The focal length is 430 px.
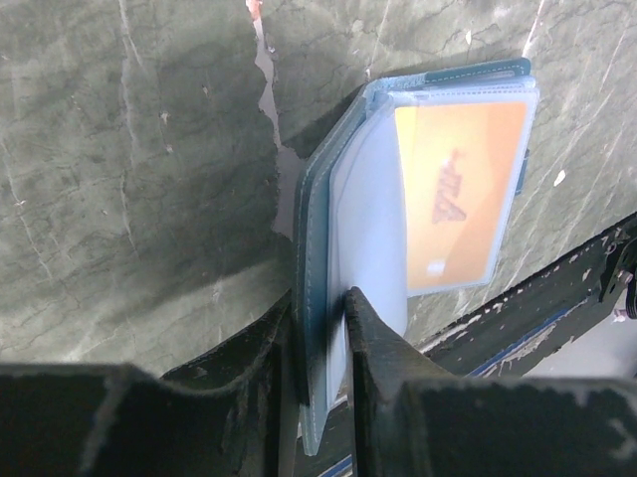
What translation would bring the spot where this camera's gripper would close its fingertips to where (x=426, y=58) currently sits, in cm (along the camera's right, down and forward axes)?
(3.7, -8.4, 0.5)

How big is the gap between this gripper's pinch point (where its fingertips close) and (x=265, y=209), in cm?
3.5

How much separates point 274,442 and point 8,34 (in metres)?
0.103

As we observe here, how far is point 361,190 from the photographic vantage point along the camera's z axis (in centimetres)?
14.3

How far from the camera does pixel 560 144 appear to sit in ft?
0.748

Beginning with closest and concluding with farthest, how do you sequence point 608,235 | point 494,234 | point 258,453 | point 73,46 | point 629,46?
1. point 258,453
2. point 73,46
3. point 494,234
4. point 629,46
5. point 608,235

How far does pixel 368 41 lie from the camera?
0.459 ft

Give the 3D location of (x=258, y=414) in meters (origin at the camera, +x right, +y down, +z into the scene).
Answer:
(-0.009, 0.027, 0.067)

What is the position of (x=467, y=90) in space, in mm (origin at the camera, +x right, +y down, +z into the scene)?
(54, -53, 151)

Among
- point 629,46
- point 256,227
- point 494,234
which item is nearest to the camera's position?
point 256,227

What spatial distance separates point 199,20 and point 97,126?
38 millimetres

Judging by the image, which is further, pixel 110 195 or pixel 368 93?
pixel 368 93

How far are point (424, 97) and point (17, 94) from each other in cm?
11.6

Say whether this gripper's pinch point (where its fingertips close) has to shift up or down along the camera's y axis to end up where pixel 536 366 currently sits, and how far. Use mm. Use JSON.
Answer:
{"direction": "down", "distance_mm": 94}

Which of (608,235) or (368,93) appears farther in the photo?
(608,235)

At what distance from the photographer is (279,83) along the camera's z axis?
0.431 ft

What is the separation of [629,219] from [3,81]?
39.7cm

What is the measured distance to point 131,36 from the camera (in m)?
0.107

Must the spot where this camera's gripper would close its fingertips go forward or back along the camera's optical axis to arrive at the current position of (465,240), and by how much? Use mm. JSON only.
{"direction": "forward", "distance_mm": 38}

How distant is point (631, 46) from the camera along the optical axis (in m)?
0.219

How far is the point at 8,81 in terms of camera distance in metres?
0.100

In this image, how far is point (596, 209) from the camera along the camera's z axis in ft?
0.951

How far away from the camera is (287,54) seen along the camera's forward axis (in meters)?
0.129

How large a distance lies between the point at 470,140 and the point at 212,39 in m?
0.098

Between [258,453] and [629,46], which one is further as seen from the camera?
[629,46]

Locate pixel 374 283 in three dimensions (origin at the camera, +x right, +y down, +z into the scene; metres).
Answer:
(0.022, 0.018, 0.166)

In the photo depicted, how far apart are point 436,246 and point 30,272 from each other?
14.7 centimetres
